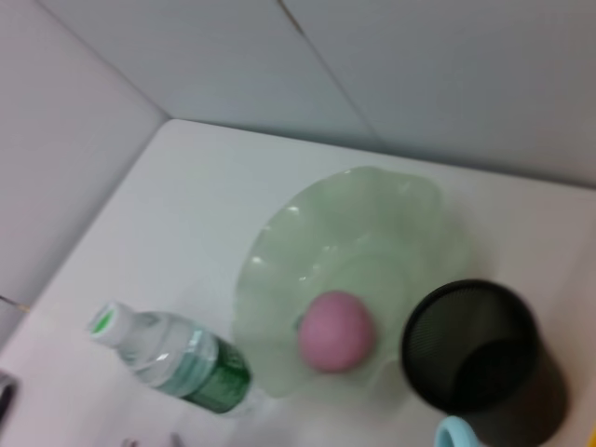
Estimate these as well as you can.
in the picture how much farther away pixel (57, 329) is than the bottle at pixel (177, 363)
a) 14.5 centimetres
b) 65.9 centimetres
c) 30.9 centimetres
d) 6.8 centimetres
Answer: c
Checking: how far is pixel (148, 32) from my camera right now?
a) 13.0 centimetres
b) 64.9 centimetres
c) 22.2 centimetres
d) 38.0 centimetres
Answer: b
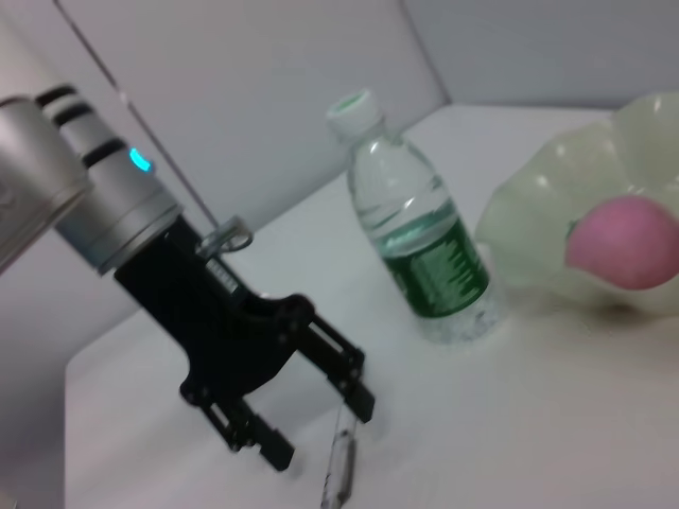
Checking: how far is the pen at pixel (340, 471) from my camera right now?
a) 61.9 centimetres
b) 37.7 centimetres
Answer: b
